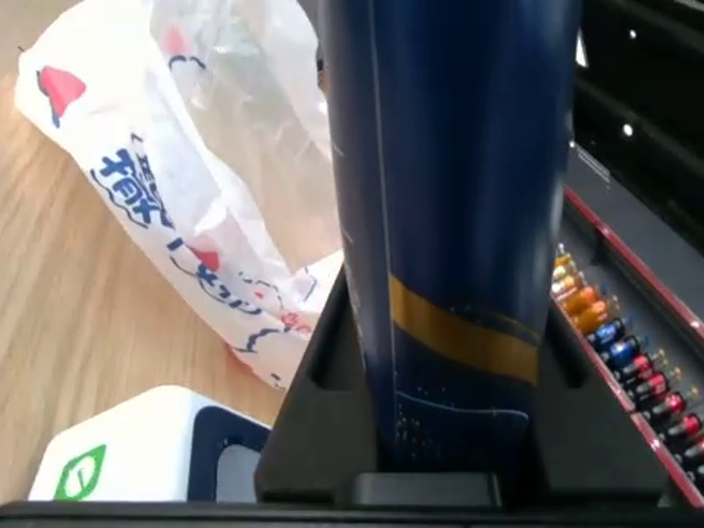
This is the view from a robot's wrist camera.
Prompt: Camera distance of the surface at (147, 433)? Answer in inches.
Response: 6.0

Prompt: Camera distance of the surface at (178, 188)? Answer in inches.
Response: 8.9

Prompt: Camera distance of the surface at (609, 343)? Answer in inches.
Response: 66.7

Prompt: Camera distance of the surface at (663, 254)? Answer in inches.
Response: 70.8

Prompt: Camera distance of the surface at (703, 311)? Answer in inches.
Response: 63.3

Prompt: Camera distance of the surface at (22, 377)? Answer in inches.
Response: 7.3

